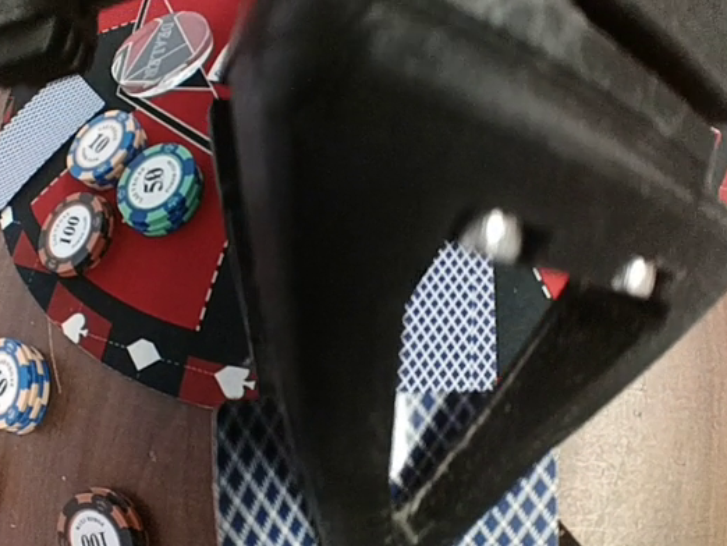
depth to point x=120, y=525: 14.3cm.
point x=206, y=266 depth estimate: 18.3cm.
range to point x=188, y=323: 17.6cm.
depth reading for point x=31, y=481: 16.2cm.
d_depth(point x=229, y=142, point x=400, y=541): 2.9cm.
